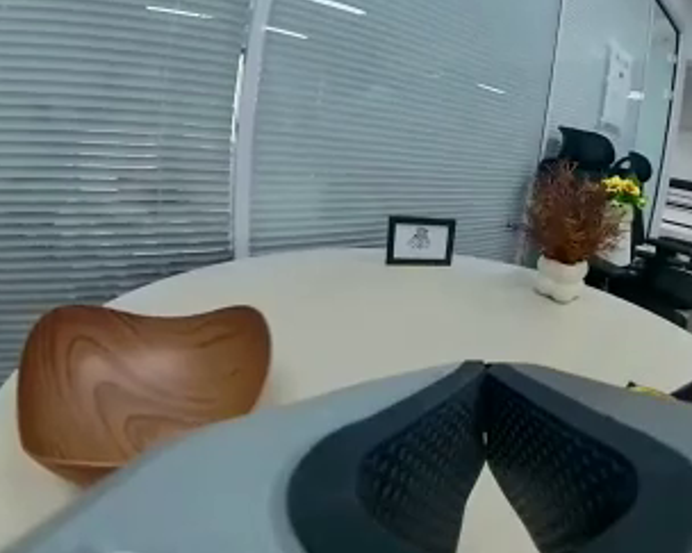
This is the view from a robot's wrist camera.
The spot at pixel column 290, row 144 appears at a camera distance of seven hundred ninety-two millimetres.
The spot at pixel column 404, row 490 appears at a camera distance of seventy-eight millimetres.
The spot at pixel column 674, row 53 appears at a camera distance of one thousand five hundred fifty-three millimetres.
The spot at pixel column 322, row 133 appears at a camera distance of eight hundred eight millimetres.
